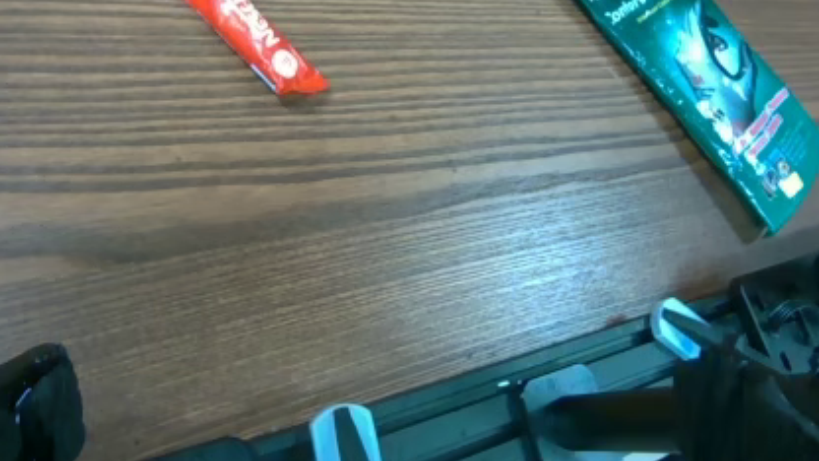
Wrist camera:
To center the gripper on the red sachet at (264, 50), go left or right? Left
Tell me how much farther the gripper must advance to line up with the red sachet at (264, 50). Approximately 24.7 cm
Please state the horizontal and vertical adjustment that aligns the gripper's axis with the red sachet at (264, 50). Left 6.3 cm / down 2.6 cm
